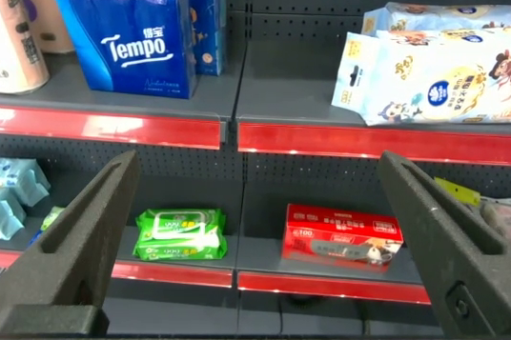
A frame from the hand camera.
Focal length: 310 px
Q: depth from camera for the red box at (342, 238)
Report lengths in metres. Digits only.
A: 0.638
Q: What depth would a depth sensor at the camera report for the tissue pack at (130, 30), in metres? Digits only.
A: 0.395
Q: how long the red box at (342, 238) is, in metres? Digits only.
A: 0.233
